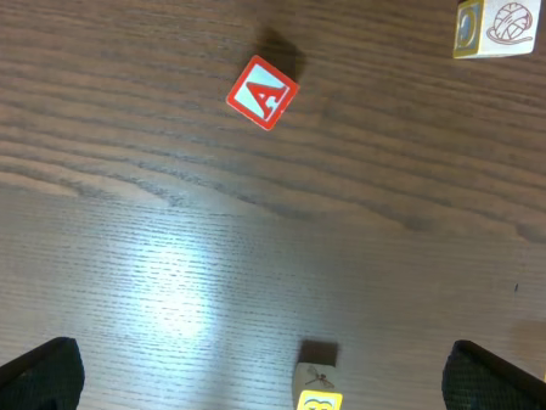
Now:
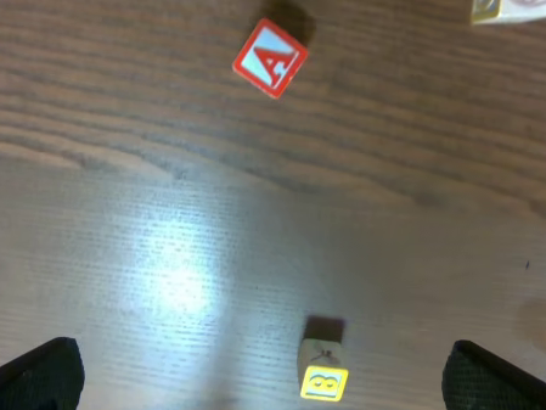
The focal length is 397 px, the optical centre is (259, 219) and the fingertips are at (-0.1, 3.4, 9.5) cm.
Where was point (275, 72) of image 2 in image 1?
[267, 106]
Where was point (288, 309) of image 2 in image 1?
[283, 333]
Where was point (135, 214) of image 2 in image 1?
[131, 240]
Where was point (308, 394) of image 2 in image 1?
out of view
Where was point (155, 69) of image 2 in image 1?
[151, 102]
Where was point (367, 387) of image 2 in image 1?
out of view
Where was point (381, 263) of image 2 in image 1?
[373, 287]
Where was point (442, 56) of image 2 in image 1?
[427, 88]
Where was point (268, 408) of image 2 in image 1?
out of view
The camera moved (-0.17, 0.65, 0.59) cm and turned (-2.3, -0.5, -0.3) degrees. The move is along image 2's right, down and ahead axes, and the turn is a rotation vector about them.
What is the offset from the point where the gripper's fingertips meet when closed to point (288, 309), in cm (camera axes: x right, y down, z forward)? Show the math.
In image 1: (283, 333)
Lens distortion: small
Corrected for the turn = (283, 333) rotated by (2.3, 0.5, 0.3) degrees = (286, 316)
Parallax in y = 316 - 309 = 7 px, too small to triangulate
Depth: about 29.4 cm
Right of the camera = (x - centre x) * depth / focal length = (288 - 259) * 29.4 / 397 = 2.1 cm
Down from the camera = (y - centre y) * depth / focal length = (309 - 219) * 29.4 / 397 = 6.7 cm
From the fingertips = (right, down, depth) - fingertips = (2.1, 6.7, 29.4) - (-0.1, 3.4, 9.5) = (2.2, 3.3, 19.9) cm
Is that point where the fingertips would close? no
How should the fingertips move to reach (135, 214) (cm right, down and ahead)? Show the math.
In image 1: (131, 240)
Lens distortion: small
Corrected for the turn = (131, 240) rotated by (2.3, 0.5, 0.3) degrees = (135, 223)
Parallax in y = 223 - 214 = 9 px, too small to triangulate
Depth: about 26.7 cm
Right of the camera = (x - centre x) * depth / focal length = (135 - 259) * 26.7 / 397 = -8.3 cm
Down from the camera = (y - centre y) * depth / focal length = (214 - 219) * 26.7 / 397 = -0.3 cm
From the fingertips = (right, down, depth) - fingertips = (-8.3, -0.3, 26.7) - (-0.1, 3.4, 9.5) = (-8.2, -3.7, 17.2) cm
Is that point where the fingertips would close? no
